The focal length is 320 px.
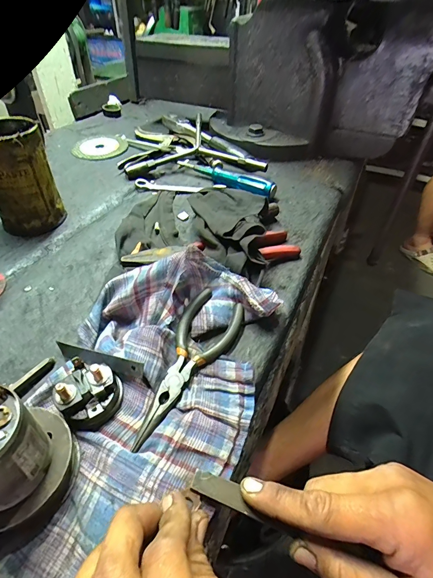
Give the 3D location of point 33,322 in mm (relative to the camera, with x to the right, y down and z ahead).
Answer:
(-175, 32, 308)

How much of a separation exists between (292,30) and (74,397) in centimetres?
56.5

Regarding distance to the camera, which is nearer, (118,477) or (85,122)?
(118,477)

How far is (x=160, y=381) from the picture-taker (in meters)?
0.260

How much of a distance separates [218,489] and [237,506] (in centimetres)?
1.6

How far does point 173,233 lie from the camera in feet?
1.335

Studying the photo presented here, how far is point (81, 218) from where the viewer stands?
16.95 inches

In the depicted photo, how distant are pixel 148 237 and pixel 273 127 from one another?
13.80 inches

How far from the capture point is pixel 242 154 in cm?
55.7

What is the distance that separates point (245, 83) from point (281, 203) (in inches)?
9.90

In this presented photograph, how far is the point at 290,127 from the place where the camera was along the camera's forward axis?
567 millimetres

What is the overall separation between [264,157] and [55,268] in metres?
0.399

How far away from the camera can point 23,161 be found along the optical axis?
346 mm

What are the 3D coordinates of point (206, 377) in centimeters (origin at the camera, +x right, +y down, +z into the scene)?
(-0.9, 7.4, 26.7)

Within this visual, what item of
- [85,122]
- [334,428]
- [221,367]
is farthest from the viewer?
[85,122]

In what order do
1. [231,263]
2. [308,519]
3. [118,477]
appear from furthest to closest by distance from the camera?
[231,263] > [118,477] > [308,519]

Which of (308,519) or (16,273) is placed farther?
(16,273)

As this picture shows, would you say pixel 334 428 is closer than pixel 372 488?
No

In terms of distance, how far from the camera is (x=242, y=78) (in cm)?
55.6

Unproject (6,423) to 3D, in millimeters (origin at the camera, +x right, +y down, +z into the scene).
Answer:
(-113, 73, 173)

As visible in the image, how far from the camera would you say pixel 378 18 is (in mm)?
426

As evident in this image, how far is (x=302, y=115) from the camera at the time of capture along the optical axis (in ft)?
1.790

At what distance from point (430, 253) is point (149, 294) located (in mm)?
1920
